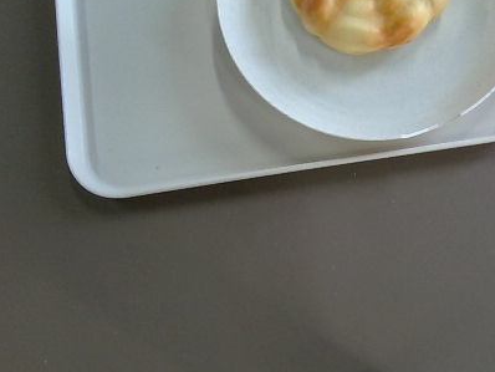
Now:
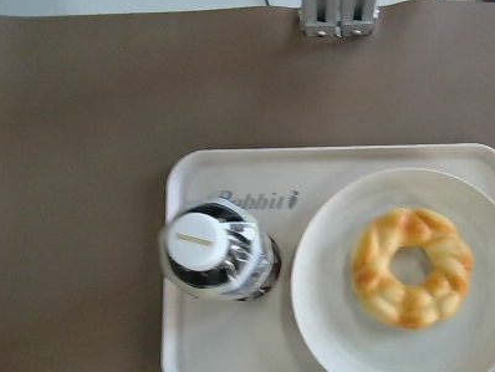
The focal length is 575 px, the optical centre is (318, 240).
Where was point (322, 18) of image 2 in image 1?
out of view
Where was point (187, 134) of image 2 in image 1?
out of view
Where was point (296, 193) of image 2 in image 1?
out of view
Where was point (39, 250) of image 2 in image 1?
out of view
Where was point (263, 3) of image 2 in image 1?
out of view
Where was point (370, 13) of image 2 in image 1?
out of view
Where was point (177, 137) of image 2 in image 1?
out of view
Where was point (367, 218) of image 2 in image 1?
out of view
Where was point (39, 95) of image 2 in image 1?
out of view
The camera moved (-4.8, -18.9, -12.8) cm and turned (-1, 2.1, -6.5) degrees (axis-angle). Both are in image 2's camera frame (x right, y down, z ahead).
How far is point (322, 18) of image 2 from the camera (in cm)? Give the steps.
Same point in image 1: out of view, so can't triangulate
Depth by eye ≈ 50.7 cm
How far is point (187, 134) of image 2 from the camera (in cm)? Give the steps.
Same point in image 1: out of view, so can't triangulate
Depth by eye ≈ 52.9 cm
